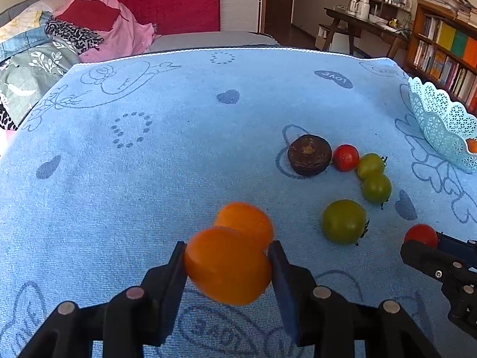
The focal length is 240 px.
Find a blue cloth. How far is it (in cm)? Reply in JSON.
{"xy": [130, 155], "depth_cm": 22.3}
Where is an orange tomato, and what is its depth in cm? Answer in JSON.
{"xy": [225, 265], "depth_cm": 9.9}
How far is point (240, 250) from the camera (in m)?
0.10
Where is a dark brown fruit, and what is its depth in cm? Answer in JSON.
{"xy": [309, 155], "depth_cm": 20.6}
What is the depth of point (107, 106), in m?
0.28
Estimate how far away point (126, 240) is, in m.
0.16
